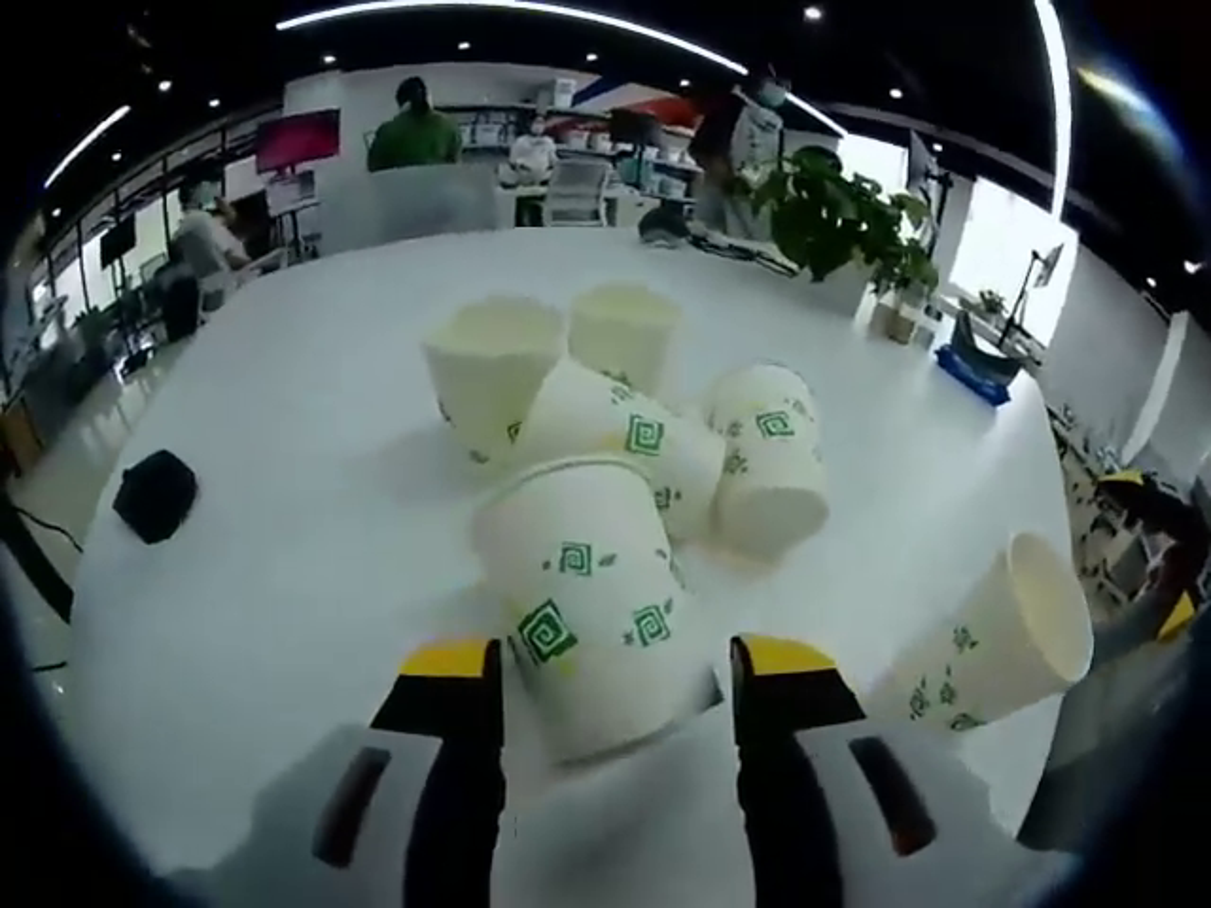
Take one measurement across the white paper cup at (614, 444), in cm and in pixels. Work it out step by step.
True span ≈ 8.2 cm
Opposite edges: (532, 407), (713, 489)
Apparent span = √((713 - 532)² + (489 - 407)²) = 199 px
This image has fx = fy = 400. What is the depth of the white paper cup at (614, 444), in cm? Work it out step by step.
Distance = focal length · true span / apparent span = 400 · 8.2 / 199 = 16.5 cm
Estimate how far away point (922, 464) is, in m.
0.283
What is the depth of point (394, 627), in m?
0.139
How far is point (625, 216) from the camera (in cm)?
268.1
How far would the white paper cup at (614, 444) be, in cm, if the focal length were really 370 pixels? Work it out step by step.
Distance = focal length · true span / apparent span = 370 · 8.2 / 199 = 15.2 cm
